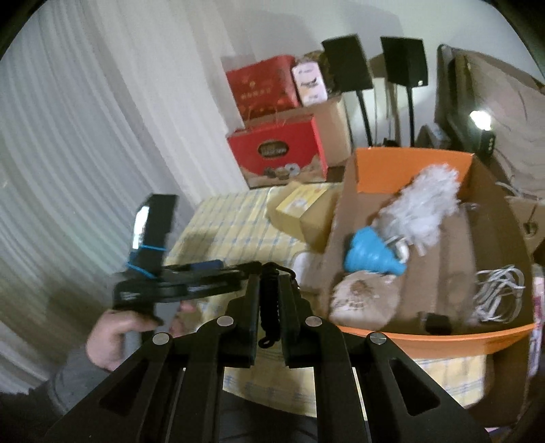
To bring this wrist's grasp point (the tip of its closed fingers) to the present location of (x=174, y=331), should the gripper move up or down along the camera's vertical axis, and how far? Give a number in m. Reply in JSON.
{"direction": "down", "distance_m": 0.072}

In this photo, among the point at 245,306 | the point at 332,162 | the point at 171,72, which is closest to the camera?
the point at 245,306

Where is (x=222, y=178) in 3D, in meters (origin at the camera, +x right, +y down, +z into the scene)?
(-0.143, -0.152, 0.650)

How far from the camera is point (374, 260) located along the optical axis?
21.9 centimetres

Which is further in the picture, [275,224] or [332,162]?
[332,162]

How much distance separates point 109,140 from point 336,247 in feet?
1.805

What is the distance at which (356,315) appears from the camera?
17.7 centimetres

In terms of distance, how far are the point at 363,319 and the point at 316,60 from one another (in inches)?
35.19

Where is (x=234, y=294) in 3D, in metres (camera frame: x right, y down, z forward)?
(-0.050, 0.105, 0.307)

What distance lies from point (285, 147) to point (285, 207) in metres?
0.431

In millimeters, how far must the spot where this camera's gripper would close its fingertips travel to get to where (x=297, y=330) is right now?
56

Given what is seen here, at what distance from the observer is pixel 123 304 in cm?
13.9

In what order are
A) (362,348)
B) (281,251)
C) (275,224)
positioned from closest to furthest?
(362,348) < (281,251) < (275,224)

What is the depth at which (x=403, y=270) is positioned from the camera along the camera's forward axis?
0.689ft

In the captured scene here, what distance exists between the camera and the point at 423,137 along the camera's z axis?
0.782 metres

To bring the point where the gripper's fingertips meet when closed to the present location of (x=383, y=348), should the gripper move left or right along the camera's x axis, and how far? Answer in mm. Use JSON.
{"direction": "right", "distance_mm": 41}

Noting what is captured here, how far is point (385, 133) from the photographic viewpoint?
903mm

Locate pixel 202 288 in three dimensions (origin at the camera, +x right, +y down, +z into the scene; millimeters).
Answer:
(-56, 54, 172)

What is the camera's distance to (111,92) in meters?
0.321

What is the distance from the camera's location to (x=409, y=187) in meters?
0.264

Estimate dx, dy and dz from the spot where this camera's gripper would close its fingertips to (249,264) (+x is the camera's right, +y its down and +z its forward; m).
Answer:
(-0.021, 0.007, 0.108)

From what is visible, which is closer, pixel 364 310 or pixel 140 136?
pixel 364 310

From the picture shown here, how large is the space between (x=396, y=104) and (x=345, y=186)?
2.954 ft

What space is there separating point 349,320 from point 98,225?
62.3cm

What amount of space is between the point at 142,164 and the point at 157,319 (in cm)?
44.7

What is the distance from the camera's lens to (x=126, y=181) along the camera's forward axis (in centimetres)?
46.4

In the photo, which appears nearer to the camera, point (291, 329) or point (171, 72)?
point (291, 329)
